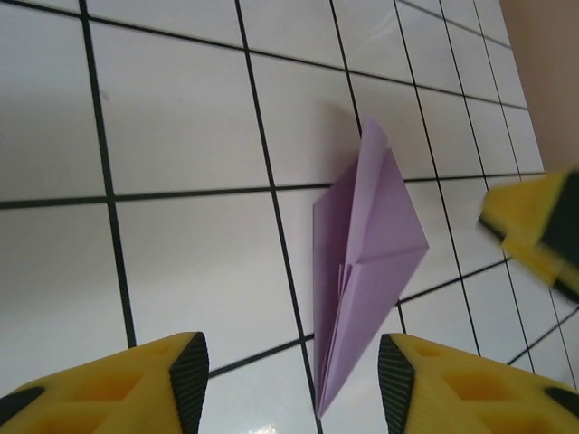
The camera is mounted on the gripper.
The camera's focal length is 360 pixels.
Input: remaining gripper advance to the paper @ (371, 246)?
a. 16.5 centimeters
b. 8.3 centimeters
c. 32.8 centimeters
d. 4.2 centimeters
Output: a
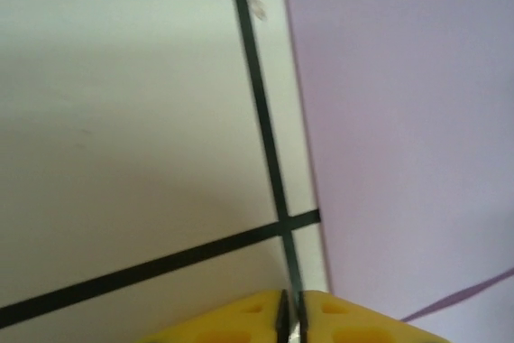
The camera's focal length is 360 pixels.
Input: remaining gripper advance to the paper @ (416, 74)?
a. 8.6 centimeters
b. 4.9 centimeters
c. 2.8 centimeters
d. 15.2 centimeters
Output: b
